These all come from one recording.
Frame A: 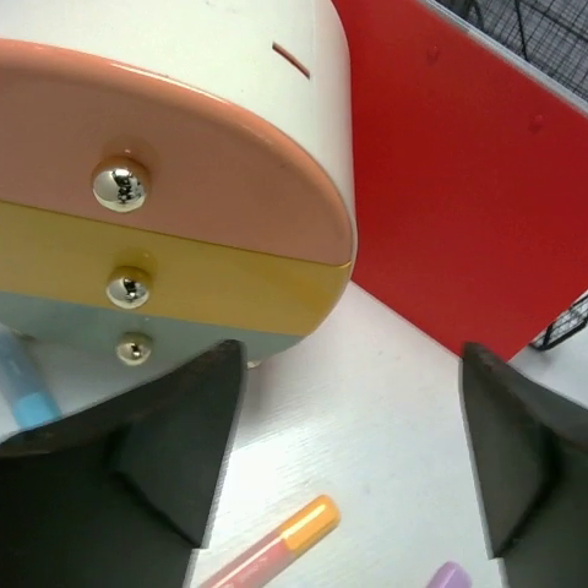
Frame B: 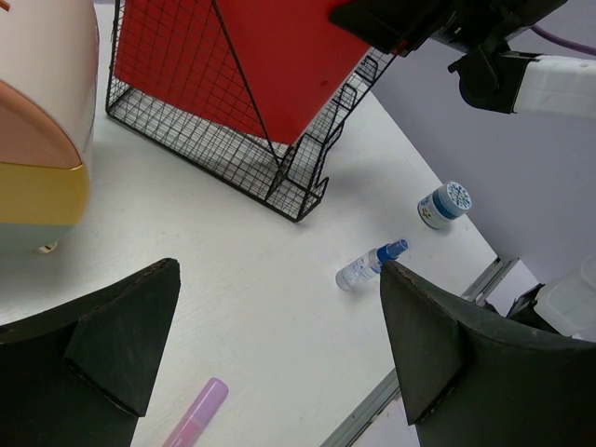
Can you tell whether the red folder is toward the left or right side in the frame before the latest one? Right
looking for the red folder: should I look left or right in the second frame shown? Left
